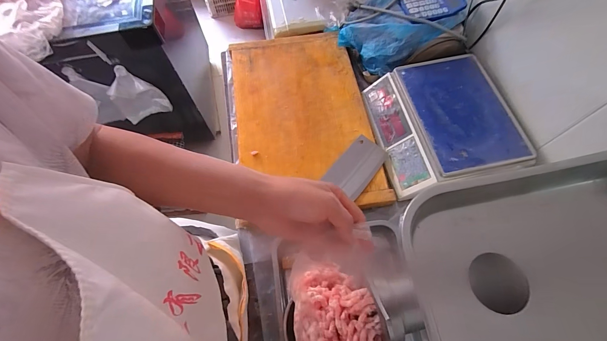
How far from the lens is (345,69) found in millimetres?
857

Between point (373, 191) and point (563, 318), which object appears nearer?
point (563, 318)

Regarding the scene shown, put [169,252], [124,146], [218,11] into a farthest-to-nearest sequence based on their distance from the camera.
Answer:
[218,11] > [124,146] > [169,252]

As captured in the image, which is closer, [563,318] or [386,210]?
[563,318]

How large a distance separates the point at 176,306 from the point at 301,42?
0.847 m

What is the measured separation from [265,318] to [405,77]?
2.211ft

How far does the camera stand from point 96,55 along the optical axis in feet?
3.326

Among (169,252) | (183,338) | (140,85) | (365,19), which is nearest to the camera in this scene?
(183,338)

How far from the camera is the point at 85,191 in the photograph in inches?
8.72

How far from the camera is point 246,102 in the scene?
0.787m

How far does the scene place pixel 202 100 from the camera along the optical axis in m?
1.962

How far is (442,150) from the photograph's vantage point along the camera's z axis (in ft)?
2.120

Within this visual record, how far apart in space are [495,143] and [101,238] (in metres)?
0.732

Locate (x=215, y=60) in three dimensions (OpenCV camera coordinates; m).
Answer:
(-0.751, -0.941, 2.412)

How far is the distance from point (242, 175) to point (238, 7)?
87.12 inches

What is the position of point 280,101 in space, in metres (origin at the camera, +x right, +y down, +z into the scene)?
(-0.066, -0.198, 0.806)

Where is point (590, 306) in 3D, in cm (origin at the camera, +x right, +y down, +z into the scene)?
(27.7, 13.2, 27.2)

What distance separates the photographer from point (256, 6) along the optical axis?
200.8 centimetres

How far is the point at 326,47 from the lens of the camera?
35.85 inches

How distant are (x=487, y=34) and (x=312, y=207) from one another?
76.9 centimetres

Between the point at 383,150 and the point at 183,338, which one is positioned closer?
the point at 183,338

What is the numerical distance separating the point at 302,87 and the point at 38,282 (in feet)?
2.439

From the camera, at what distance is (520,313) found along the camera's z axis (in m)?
0.270
